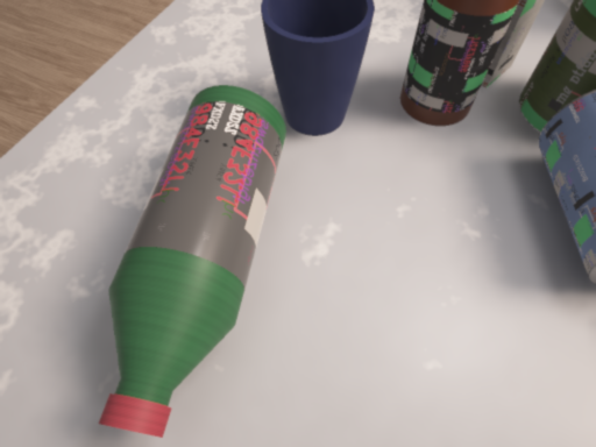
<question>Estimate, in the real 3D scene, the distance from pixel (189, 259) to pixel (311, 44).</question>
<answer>14.5 cm</answer>
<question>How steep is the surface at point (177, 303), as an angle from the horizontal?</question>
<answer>36 degrees</answer>
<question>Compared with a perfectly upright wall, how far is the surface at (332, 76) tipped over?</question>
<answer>6 degrees</answer>
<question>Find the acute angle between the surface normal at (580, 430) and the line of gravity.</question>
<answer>0 degrees</answer>
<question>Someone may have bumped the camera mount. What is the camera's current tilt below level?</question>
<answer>59 degrees</answer>
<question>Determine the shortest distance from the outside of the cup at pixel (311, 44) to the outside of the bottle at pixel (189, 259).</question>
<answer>2.4 cm</answer>
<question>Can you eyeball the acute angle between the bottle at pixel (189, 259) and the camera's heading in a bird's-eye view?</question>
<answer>12 degrees</answer>
